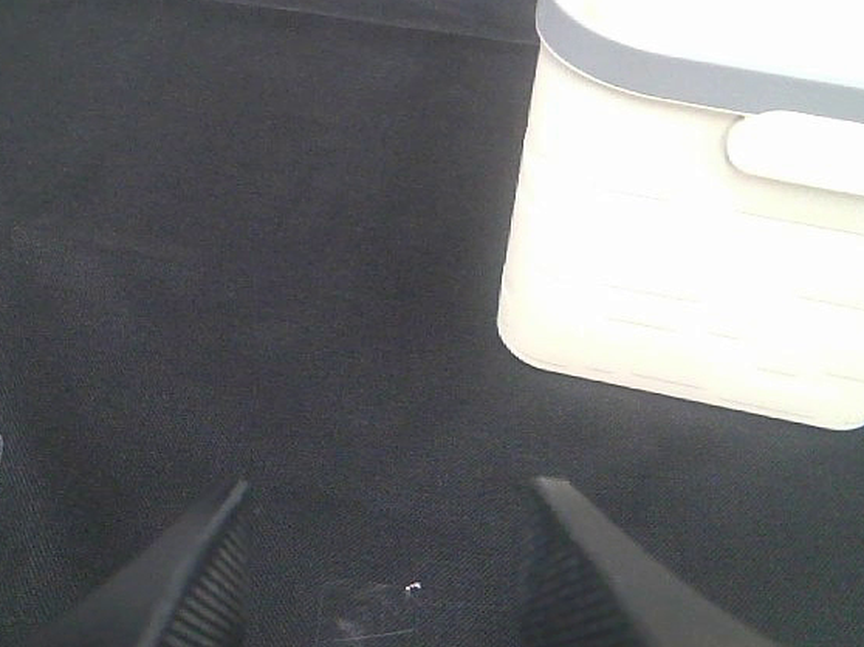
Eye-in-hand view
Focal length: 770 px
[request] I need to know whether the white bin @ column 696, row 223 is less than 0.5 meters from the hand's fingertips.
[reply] Yep.
